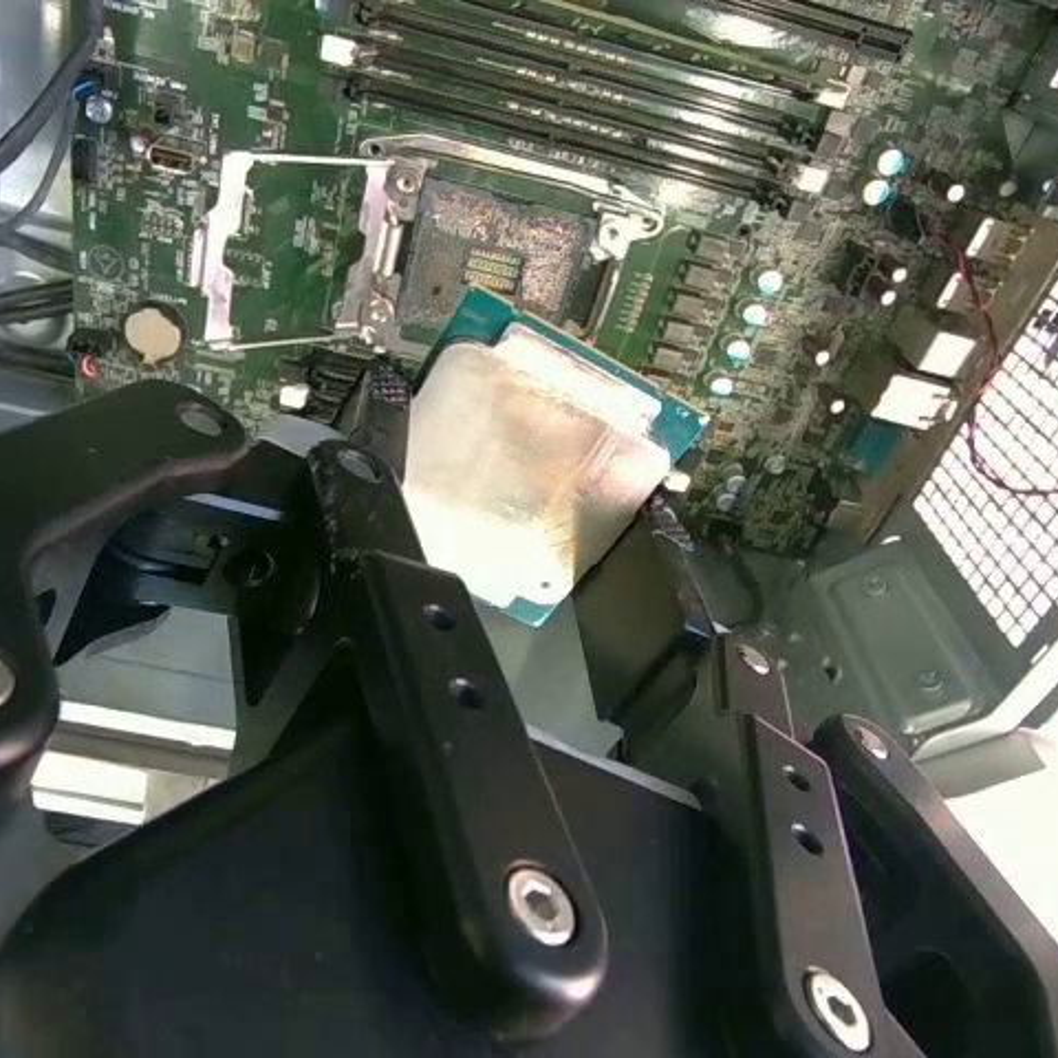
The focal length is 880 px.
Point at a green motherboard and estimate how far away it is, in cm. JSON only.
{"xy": [644, 170], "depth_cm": 28.1}
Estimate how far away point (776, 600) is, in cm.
33.3
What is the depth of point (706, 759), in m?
0.100
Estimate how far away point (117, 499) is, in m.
0.086
